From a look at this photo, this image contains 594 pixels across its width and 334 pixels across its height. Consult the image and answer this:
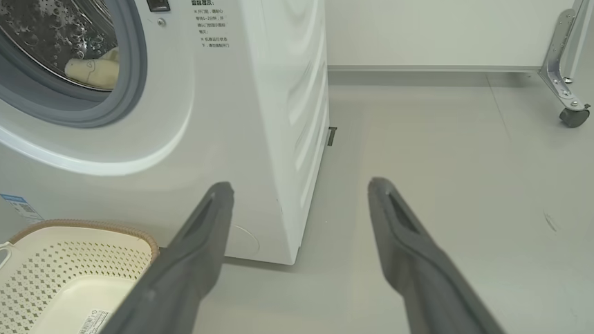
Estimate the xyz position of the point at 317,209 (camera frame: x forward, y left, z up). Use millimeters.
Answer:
(719, -42, -89)

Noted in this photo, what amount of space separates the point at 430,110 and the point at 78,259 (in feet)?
2.865

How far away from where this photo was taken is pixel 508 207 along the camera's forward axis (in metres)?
0.671

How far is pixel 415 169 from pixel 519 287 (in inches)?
11.76

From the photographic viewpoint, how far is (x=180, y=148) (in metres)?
0.445

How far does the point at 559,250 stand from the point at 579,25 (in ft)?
2.026

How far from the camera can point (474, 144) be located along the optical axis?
2.655 ft

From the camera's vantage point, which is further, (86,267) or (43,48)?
(86,267)

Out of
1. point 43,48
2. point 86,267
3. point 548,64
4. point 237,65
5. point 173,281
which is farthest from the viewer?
point 548,64

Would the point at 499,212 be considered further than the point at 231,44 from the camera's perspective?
Yes

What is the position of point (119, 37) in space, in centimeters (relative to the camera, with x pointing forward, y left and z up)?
(36.3, 19.1, 13.9)

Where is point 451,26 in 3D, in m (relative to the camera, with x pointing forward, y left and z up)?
(0.865, -0.401, 0.363)

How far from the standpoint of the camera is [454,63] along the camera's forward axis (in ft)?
3.063

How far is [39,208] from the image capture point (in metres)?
0.660

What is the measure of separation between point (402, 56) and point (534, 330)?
703mm

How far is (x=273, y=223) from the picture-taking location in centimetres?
52.2

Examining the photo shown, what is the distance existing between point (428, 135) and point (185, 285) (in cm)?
85.0

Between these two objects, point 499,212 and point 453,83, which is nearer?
point 499,212

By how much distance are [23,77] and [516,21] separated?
3.412 feet

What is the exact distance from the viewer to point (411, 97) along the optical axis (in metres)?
0.976

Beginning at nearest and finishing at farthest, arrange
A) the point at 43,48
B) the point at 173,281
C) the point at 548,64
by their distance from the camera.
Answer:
1. the point at 173,281
2. the point at 43,48
3. the point at 548,64

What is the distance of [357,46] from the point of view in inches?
37.01

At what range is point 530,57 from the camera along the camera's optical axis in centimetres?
88.6
